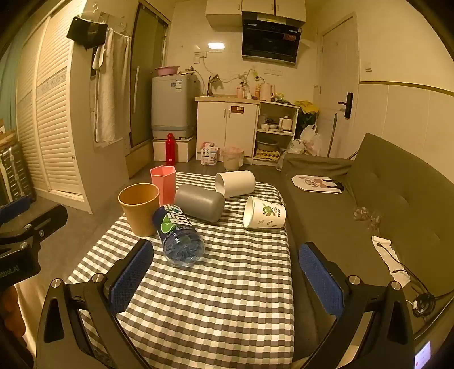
What is the direct line distance between the blue plastic bottle seen at 183,246 and the brown paper cup seen at 139,208? No need to be exact. Tell me briefly.
roughly 11cm
How broad is the grey cup seen at 201,203? No need to be exact. Tell me briefly.
About 7cm, judging by the image.
How far does the grey cup seen at 201,203 sit from the pink cup seen at 166,186? No need to be exact. Tell me briefly.
Roughly 10cm.
Tell me if the white cup seen at 260,213 would slide into a 8cm opening without touching the sides.
Yes
Give me a length estimate for the grey cup seen at 201,203. No need to be exact. Tell me briefly.
My estimate is 11cm.
Given the brown paper cup seen at 139,208 and the white cup seen at 260,213, return the one farther from the camera. Tell me briefly.
The farther one is the white cup.
What's nearer the camera in this picture, the blue plastic bottle seen at 183,246 or the pink cup seen at 166,186? Tell me briefly.
The blue plastic bottle, I think.
